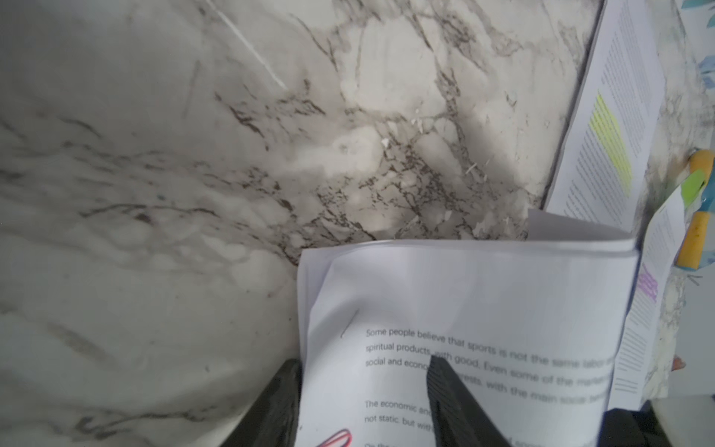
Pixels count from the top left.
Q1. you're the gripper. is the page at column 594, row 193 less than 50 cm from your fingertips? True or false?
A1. true

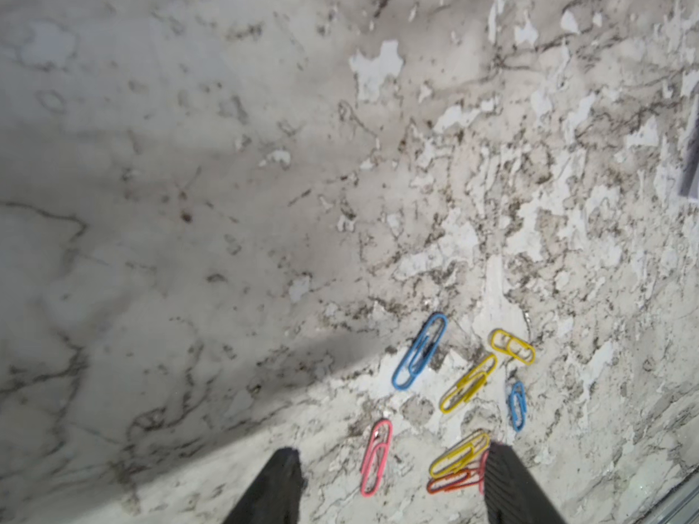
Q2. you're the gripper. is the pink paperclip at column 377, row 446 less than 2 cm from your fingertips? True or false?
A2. false

